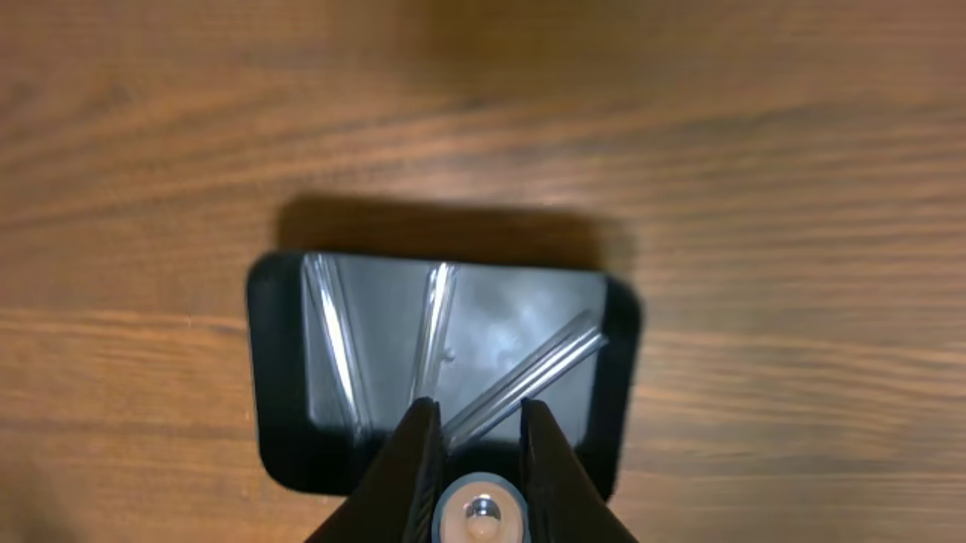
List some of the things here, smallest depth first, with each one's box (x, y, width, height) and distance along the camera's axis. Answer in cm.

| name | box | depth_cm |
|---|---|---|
| clear glass tube | [409, 262, 50, 141] | 27.0 |
| clear glass tube | [442, 311, 165, 138] | 27.4 |
| clear glass tube | [306, 255, 65, 185] | 27.4 |
| black tray | [248, 252, 395, 247] | 28.9 |

